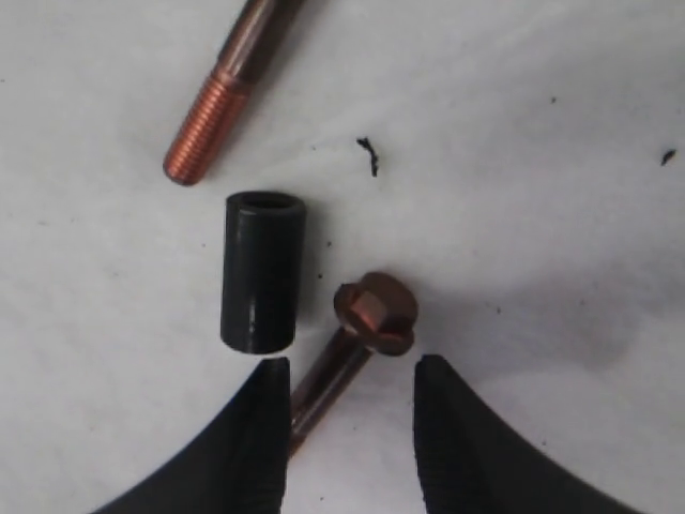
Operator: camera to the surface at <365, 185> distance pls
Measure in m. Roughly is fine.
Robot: 0.12m
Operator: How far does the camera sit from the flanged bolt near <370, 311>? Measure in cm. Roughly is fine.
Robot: 12cm
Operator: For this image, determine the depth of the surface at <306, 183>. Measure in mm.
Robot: 125mm
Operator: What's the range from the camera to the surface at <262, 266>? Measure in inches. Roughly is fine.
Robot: 5in
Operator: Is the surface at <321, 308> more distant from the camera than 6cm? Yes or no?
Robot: yes
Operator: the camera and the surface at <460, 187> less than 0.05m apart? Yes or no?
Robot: no
